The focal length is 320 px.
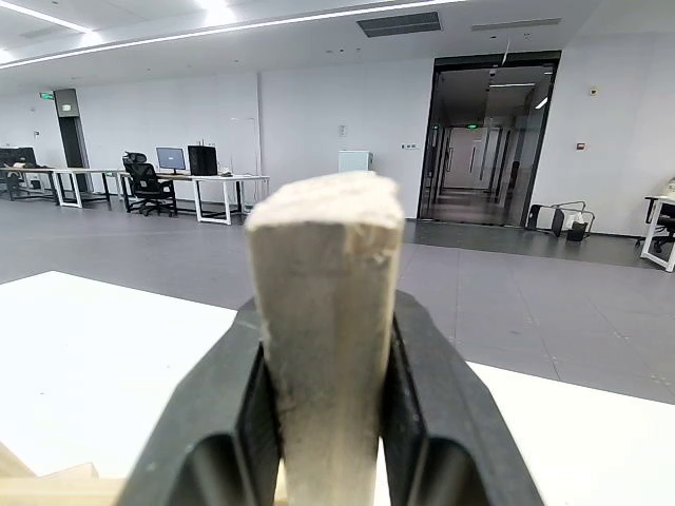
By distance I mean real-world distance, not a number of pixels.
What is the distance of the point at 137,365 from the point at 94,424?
9.9cm

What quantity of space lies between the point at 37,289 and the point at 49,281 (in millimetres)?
41

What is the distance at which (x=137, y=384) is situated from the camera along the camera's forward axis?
0.374 meters

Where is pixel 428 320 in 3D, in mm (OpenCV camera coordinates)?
(21, 11, 72)

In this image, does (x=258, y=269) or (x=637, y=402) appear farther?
(x=637, y=402)

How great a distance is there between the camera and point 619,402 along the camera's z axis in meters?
0.373

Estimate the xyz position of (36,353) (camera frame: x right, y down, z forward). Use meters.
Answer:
(-0.398, 0.110, 0.423)

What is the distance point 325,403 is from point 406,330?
0.023 m

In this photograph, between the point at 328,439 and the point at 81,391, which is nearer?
the point at 328,439

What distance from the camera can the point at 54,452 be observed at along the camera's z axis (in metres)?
0.282

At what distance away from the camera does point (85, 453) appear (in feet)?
0.930

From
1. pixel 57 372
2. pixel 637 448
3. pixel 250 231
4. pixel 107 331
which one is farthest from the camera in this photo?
pixel 107 331

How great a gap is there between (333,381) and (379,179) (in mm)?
43

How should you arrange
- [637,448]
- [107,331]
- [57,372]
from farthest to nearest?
[107,331] > [57,372] > [637,448]

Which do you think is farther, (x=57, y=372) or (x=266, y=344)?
(x=57, y=372)

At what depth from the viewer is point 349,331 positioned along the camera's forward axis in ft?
0.192

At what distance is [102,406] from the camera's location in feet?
1.113

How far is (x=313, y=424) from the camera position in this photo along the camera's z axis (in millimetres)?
68

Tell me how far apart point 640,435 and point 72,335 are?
71.7 cm

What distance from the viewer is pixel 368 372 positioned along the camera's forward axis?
6.3 centimetres

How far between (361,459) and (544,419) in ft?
1.189

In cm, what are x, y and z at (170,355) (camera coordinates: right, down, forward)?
(-22.3, 11.4, 43.1)

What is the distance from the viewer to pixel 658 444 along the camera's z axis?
0.310m
